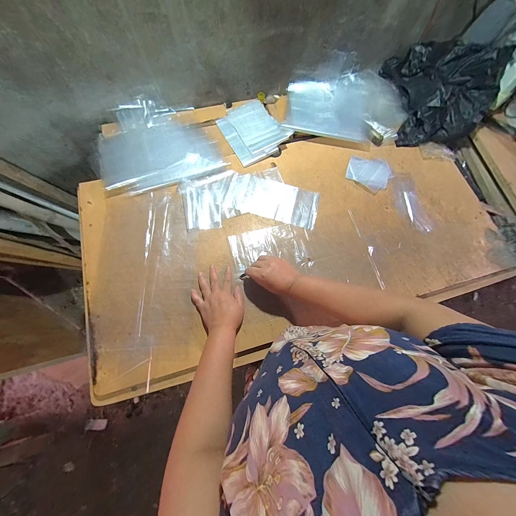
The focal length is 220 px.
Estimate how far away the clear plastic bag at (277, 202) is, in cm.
57.9
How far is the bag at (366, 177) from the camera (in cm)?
60.9
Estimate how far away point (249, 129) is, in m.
0.627
